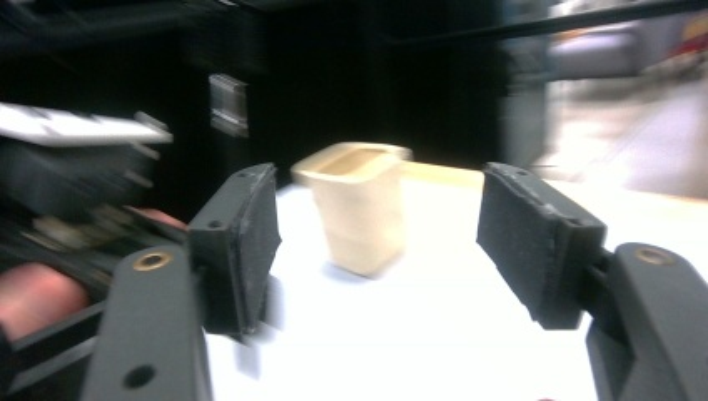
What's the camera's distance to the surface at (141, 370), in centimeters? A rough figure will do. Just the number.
5
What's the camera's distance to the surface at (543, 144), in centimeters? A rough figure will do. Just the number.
210
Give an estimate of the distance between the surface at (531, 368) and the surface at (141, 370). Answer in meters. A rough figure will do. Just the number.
0.25
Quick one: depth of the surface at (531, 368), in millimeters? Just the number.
233
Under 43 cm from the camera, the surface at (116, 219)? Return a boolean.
True
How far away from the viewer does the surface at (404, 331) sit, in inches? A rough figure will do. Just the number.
11
